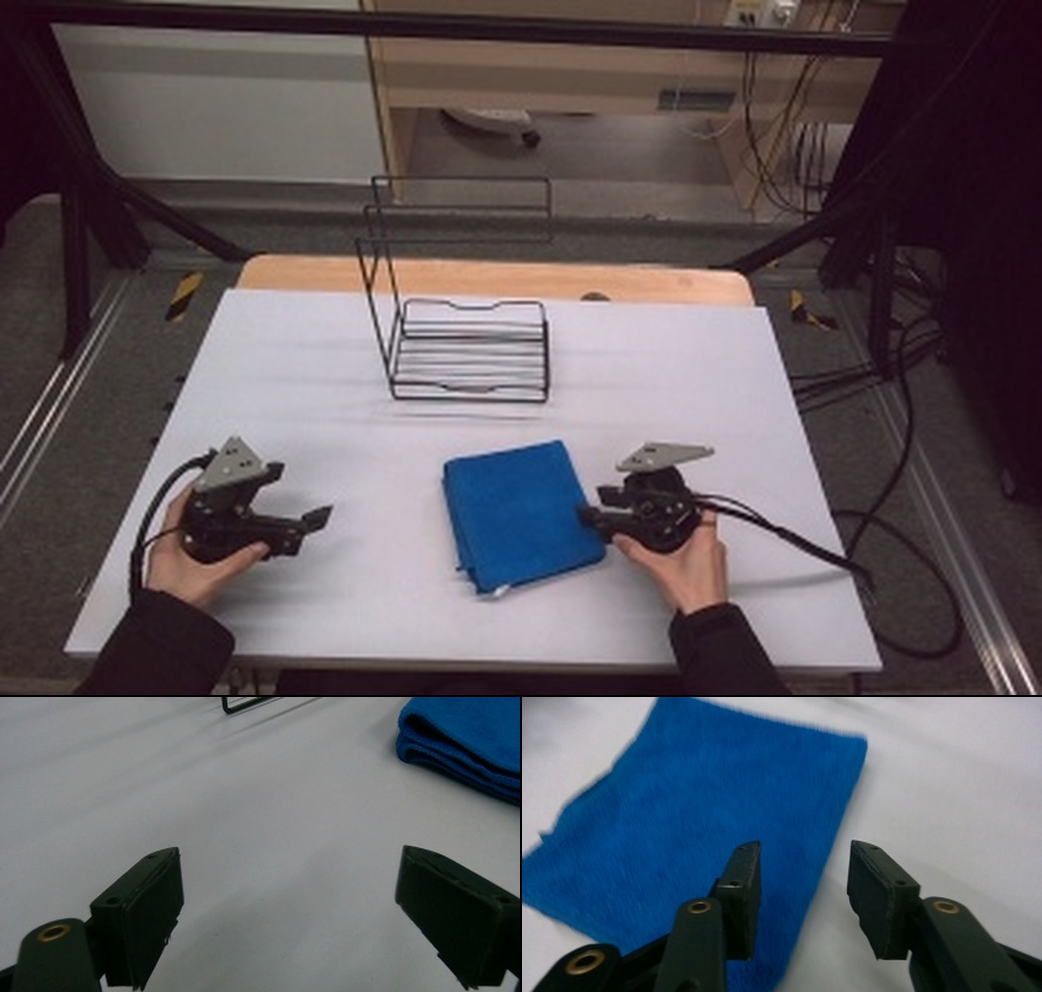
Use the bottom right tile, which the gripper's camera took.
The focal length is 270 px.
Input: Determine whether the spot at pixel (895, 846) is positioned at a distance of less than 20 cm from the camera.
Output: yes
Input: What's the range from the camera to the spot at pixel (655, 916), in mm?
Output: approximately 138 mm
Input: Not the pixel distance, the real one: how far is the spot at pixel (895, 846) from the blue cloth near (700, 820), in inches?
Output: approximately 4.4 in
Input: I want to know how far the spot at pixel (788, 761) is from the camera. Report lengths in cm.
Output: approximately 17.0 cm
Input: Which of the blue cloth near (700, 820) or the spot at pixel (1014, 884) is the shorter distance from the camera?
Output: the spot at pixel (1014, 884)
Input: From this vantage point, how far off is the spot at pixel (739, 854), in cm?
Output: approximately 9.4 cm
